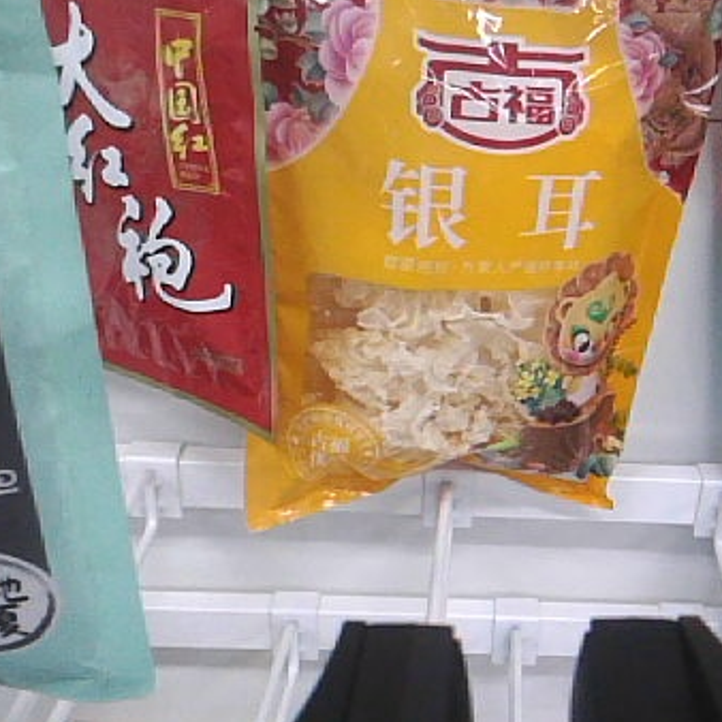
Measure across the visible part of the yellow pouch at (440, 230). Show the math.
Physical size ≈ 16.8 cm
Endpoints: (273, 217), (669, 249)
Apparent size = sqrt((669 - 273)^2 + (249 - 217)^2) = 397 px
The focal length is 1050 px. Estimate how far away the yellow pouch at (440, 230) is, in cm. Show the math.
Depth = focal length * physical size / apparent size = 1050 * 16.8 / 397 = 44.4 cm
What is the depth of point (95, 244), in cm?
44.2
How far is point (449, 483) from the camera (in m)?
0.53
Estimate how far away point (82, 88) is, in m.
0.41
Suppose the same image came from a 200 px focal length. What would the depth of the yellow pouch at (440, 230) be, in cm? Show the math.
Depth = focal length * physical size / apparent size = 200 * 16.8 / 397 = 8.5 cm
